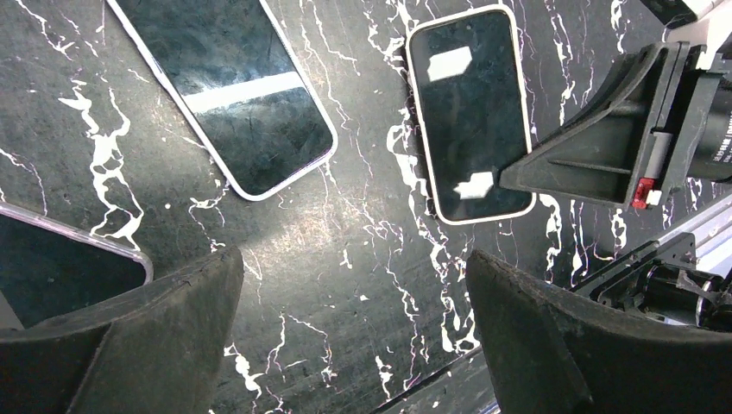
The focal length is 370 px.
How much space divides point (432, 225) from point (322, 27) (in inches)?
6.65

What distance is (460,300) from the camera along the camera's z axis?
33.0 cm

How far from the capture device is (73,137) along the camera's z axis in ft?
0.649

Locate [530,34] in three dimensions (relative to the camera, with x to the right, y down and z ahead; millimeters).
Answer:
(152, -156, 328)

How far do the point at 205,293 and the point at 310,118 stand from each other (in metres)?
0.152

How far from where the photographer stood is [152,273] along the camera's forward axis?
0.714ft

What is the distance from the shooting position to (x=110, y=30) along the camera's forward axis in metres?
0.199

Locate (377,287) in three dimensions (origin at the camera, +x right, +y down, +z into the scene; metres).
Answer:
(0.014, 0.060, 0.291)

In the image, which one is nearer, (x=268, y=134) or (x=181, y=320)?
(x=181, y=320)

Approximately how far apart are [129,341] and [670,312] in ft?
1.723

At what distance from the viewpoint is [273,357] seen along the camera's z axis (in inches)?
10.28

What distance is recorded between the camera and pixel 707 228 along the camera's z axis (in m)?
0.508

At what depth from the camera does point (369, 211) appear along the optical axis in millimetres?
280

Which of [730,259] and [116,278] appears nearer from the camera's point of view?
[116,278]

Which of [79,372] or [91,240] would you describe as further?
[91,240]

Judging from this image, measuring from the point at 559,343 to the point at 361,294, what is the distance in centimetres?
21.2

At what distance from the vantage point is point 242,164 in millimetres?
225
